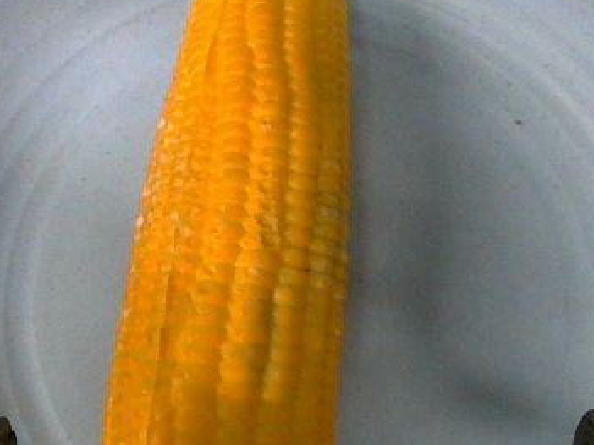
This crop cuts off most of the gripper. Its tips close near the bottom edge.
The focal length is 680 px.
does the gripper's pointing line pass within 3 cm of the corn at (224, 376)
Write 1 for yes and 0 for no. -> 1
How far is it, along the gripper's heading, from the fingertips to the plate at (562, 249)? -> 8.7 cm
can u tell if the plate is left or right of gripper -> Right
how far forward must the claw go to be level with the corn -> 3.0 cm
